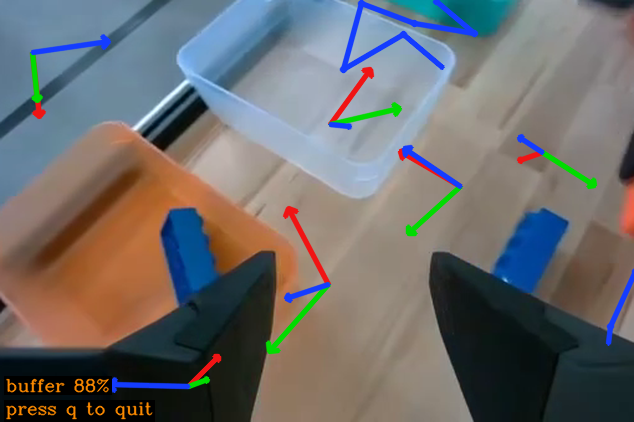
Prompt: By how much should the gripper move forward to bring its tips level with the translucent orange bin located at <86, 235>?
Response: 7.6 inches

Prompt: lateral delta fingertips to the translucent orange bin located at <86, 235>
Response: Left: 7.8 inches

